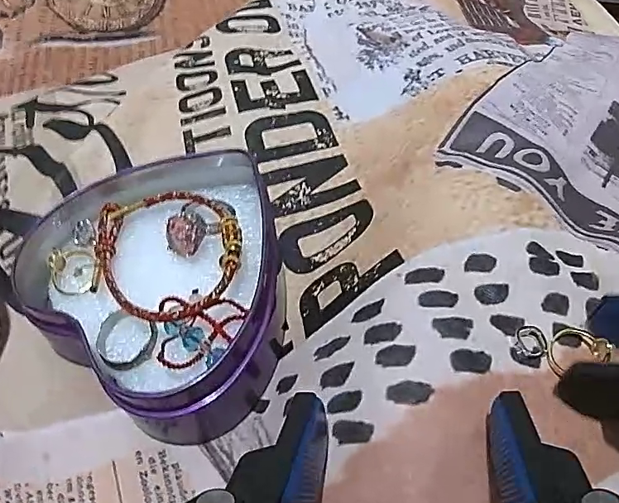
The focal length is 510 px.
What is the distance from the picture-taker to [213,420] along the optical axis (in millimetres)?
147

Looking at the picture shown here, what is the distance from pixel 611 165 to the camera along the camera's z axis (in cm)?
22.0

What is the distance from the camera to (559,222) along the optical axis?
6.53 inches

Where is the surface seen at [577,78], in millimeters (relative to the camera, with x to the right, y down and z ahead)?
(163, -113, 275)

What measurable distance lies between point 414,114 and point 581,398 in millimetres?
156

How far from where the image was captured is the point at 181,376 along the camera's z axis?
0.468 ft

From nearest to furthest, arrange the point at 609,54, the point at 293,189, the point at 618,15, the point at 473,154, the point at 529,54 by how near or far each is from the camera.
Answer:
the point at 473,154 < the point at 293,189 < the point at 529,54 < the point at 609,54 < the point at 618,15

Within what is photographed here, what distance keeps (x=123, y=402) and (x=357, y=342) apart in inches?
2.80

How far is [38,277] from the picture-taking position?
0.169 meters

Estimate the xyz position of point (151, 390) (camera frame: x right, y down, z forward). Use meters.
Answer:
(-0.047, 0.039, 0.140)

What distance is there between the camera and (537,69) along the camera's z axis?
254 millimetres

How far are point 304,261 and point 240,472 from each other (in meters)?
0.115

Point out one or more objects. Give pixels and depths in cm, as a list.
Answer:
- heart-shaped tin (210, 381): 13.8 cm
- bed (493, 209): 16.7 cm

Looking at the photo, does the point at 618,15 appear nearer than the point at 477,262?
No

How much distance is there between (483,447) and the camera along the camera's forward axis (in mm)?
115

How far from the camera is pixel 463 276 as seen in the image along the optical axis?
150 mm

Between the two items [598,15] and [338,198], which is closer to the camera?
[338,198]

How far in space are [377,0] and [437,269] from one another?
0.255 m
